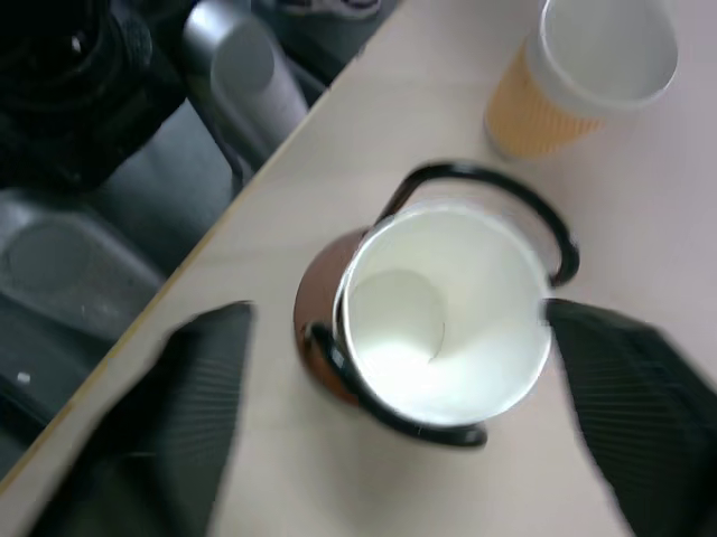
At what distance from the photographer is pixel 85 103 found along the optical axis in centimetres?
30.7

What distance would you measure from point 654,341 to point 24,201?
0.41 m

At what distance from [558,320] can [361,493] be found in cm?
18.7

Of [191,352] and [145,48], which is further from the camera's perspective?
[145,48]

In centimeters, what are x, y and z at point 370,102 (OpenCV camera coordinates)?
(1.1, -10.7, 28.3)

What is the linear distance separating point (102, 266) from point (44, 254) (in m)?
0.04

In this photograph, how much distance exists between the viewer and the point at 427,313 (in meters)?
0.24

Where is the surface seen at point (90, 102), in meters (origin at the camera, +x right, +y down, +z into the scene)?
(-0.186, -0.118, 0.309)

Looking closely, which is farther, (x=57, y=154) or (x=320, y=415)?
(x=57, y=154)

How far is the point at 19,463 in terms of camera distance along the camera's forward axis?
23.4cm

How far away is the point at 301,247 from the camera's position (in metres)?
0.26

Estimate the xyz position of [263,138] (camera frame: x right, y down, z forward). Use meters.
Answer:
(-0.095, -0.139, 0.468)

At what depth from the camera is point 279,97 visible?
448 millimetres

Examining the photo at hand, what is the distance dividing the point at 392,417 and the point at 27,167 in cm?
34.4

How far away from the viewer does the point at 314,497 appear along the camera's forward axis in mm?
239

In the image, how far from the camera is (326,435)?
0.24 m

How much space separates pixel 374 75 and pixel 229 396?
0.26 m

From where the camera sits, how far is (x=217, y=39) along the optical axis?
380 mm

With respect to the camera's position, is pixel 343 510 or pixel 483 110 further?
pixel 483 110

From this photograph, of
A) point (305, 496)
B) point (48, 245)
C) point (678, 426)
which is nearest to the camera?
point (678, 426)

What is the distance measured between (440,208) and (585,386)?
0.08 m

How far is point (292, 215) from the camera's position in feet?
0.86

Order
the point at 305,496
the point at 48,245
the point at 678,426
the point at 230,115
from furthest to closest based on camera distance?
1. the point at 230,115
2. the point at 48,245
3. the point at 305,496
4. the point at 678,426
